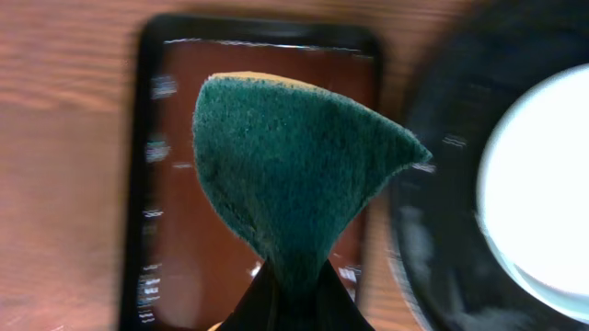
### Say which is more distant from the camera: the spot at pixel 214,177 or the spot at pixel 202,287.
The spot at pixel 202,287

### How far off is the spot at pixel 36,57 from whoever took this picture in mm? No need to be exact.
265 millimetres

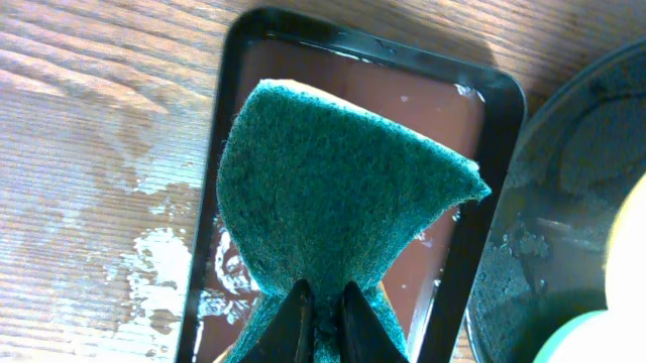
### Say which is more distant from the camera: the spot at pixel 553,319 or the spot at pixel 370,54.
The spot at pixel 553,319

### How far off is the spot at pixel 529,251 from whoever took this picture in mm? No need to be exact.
271 millimetres

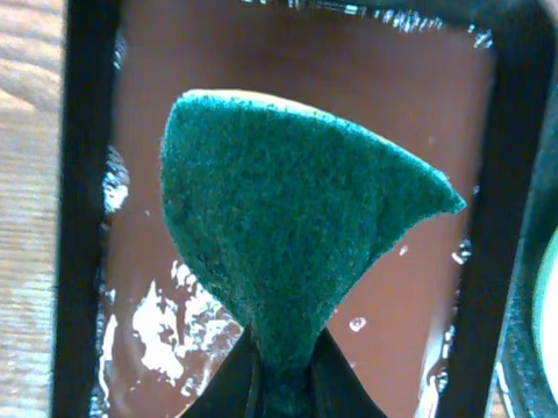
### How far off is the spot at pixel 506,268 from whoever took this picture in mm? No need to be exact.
159 millimetres

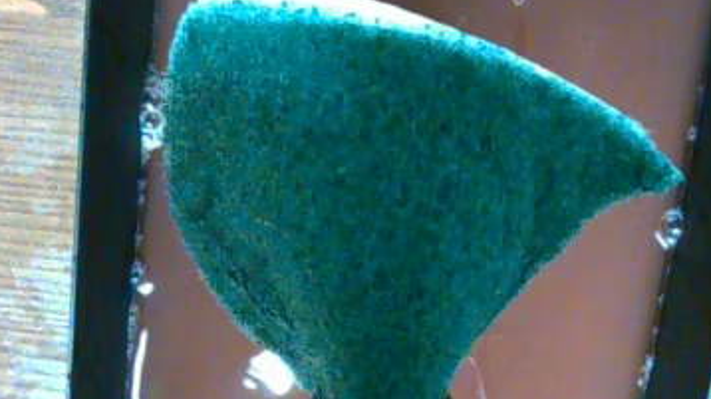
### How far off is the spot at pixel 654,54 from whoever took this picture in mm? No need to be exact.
198 millimetres

